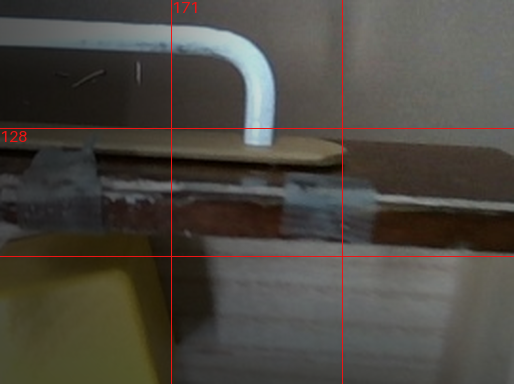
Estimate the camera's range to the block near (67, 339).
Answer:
19.5 centimeters
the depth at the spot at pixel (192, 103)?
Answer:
35.3 centimeters
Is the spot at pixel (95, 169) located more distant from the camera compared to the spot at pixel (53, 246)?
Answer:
no
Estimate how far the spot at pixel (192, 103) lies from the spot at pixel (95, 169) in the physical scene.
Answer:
18.7 centimeters
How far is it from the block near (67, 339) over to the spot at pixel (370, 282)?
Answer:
10.4 centimeters
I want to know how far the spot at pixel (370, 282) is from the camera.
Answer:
24.8 centimeters
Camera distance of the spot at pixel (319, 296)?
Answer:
24.8 centimeters
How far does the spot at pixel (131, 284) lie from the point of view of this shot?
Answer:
19.5 centimeters
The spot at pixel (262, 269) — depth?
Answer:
24.5 centimeters
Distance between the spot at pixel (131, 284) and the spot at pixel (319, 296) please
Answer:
7.7 centimeters
